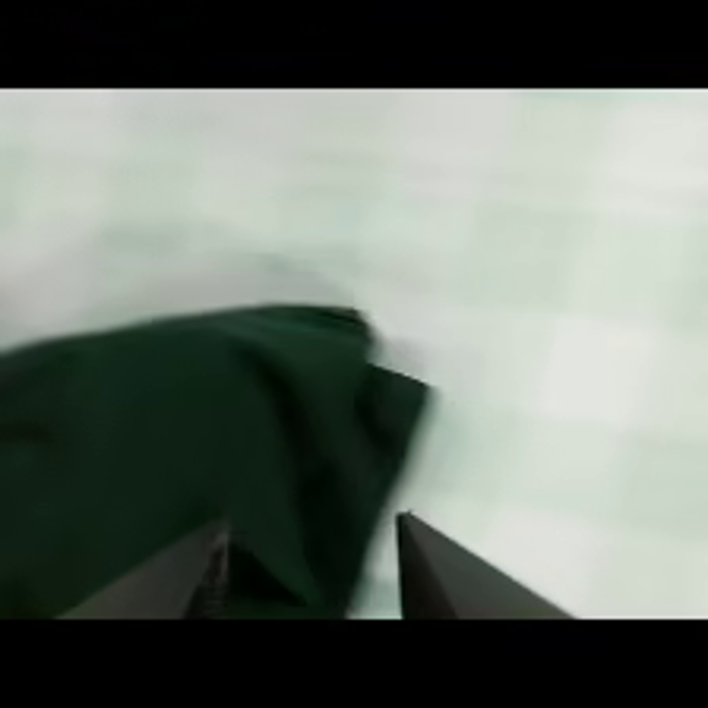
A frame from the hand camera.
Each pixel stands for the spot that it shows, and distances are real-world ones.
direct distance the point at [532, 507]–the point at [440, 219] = 0.12 m
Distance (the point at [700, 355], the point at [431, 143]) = 0.13 m
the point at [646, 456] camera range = 0.26 m
